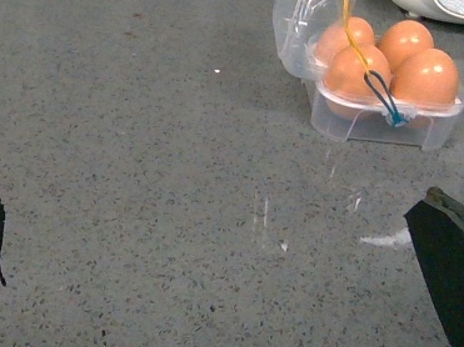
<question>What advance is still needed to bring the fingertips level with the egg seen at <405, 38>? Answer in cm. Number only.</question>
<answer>25.7</answer>
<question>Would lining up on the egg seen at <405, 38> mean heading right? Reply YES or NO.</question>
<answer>YES</answer>
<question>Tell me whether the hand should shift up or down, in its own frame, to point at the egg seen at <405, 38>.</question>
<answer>down</answer>
